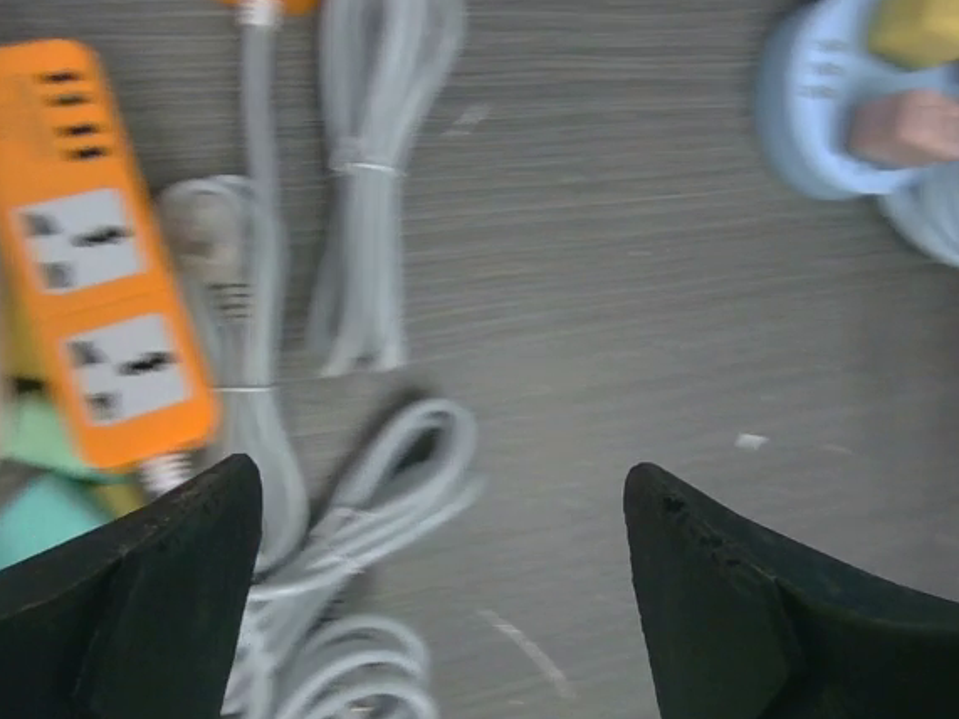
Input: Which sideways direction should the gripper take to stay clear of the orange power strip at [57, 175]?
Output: right
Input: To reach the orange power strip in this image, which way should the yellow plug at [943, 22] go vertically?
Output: down
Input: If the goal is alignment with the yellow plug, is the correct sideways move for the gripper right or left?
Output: right
